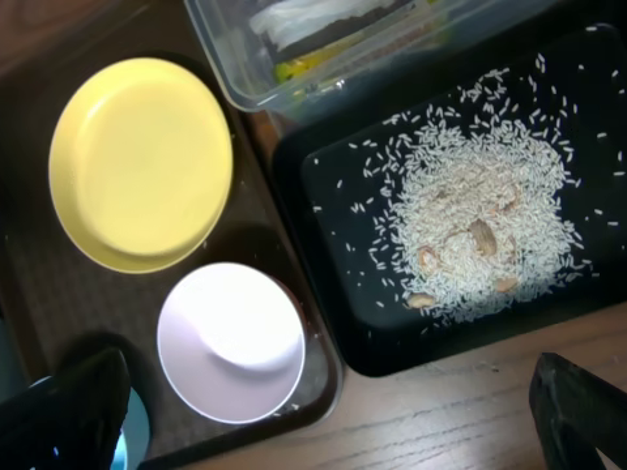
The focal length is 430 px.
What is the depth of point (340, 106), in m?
0.327
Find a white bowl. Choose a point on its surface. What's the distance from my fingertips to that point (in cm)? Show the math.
Where the fingertips would meet: pixel (323, 389), depth ≈ 9.5 cm
White bowl: pixel (230, 332), depth ≈ 35.9 cm
Ahead = object depth - fingertip depth = 35.9 - 9.5 = 26.4 cm
Right of the fingertips ≈ -7.9 cm
Down from the fingertips ≈ 4.9 cm
Total distance = √(ahead² + right² + down²) = √(26.4² + (-7.9)² + 4.9²) = 28.0 cm
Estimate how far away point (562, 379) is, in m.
0.082
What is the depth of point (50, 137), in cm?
41.0
